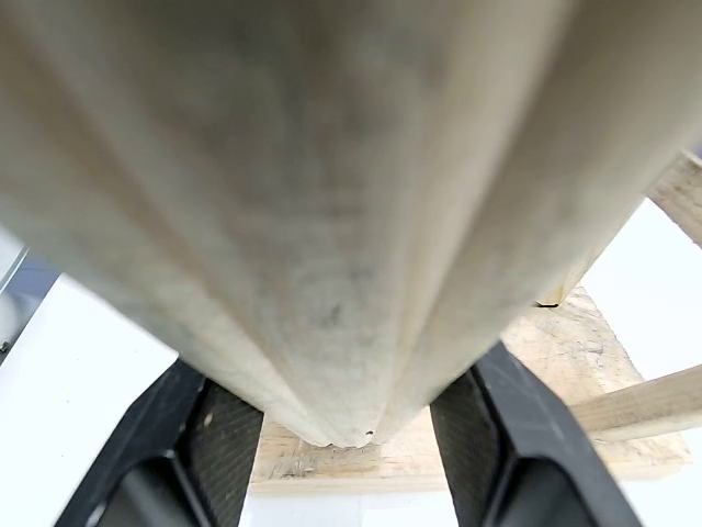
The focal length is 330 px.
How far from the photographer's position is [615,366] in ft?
0.642

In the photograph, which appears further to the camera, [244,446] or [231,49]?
[244,446]

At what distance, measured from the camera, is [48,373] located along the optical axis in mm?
203

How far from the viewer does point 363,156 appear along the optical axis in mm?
33

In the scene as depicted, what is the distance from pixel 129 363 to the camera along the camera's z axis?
0.698 ft

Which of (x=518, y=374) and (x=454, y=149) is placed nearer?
(x=454, y=149)

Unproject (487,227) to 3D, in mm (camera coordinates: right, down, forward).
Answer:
(17, -7, 41)

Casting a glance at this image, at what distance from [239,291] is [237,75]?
27mm

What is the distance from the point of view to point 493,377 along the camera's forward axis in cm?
6.2

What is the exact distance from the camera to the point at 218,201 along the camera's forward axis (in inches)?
1.44

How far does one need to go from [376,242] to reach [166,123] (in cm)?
2.5

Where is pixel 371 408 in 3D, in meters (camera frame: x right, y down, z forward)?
(0.005, 0.028, 0.075)

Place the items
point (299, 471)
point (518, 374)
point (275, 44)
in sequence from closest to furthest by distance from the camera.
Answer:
point (275, 44) < point (518, 374) < point (299, 471)

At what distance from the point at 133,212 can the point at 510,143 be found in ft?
0.136

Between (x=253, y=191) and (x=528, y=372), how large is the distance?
5.9 centimetres

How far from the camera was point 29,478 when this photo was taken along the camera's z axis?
168 mm

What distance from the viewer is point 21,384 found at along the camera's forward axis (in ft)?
0.646

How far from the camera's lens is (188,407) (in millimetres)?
60

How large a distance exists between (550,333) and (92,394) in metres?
0.284

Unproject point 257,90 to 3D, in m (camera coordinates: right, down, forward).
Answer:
(-0.008, -0.017, 0.029)

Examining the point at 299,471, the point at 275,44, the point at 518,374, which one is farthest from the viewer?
the point at 299,471

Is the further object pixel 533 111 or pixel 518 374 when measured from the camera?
pixel 518 374

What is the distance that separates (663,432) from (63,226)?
21.9 centimetres
